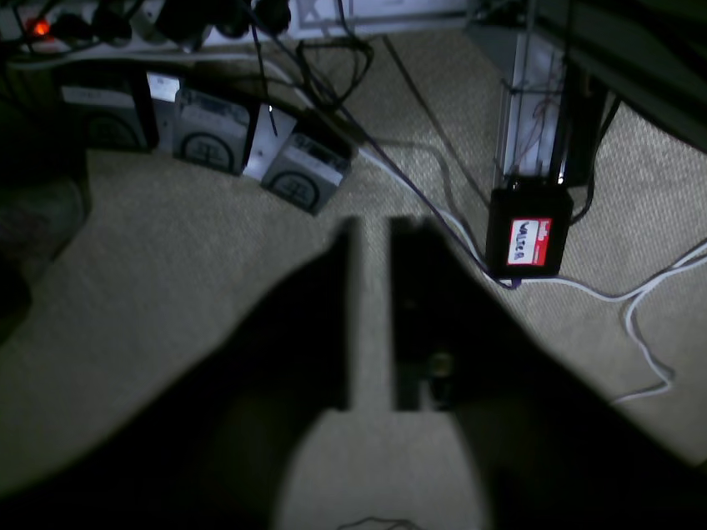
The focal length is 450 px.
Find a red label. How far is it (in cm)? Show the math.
Pixel: (529, 241)
Edges: (525, 265), (532, 218)
Span in the image = √((532 − 525)² + (265 − 218)²) = 48 px
True span ≈ 6.5 cm
Depth = focal length × true span ÷ span in the image = 450 × 6.5 ÷ 48 = 60.9 cm
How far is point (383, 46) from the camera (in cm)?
55.2
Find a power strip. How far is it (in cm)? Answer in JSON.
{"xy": [86, 11], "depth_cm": 42.6}
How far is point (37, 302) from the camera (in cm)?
81.2
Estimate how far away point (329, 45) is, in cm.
54.4
